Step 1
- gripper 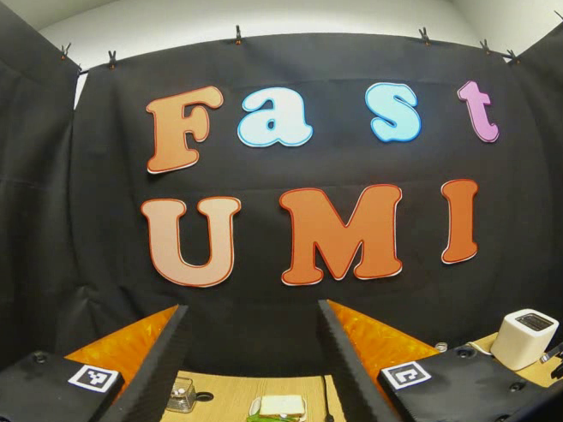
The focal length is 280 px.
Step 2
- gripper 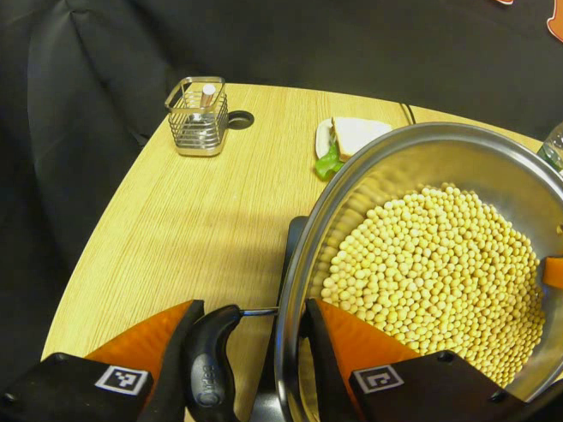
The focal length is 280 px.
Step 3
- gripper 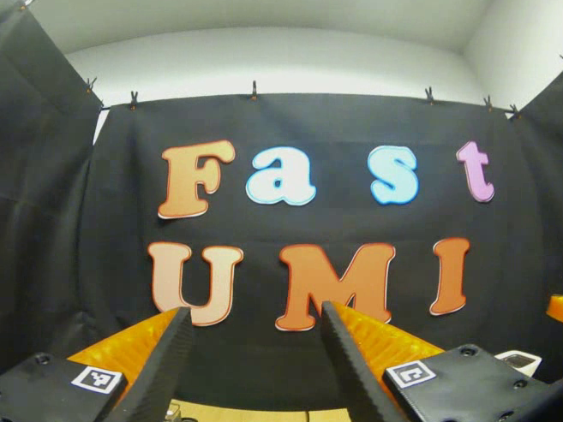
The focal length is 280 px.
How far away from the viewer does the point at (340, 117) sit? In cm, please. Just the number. 97.9
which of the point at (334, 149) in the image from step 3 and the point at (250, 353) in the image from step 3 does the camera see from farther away point at (334, 149) in the image from step 3
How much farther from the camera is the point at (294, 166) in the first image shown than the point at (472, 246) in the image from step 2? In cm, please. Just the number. 52.1
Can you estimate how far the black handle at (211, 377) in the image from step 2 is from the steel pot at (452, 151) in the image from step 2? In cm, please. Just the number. 21.6
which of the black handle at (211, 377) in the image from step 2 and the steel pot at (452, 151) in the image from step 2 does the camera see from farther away steel pot
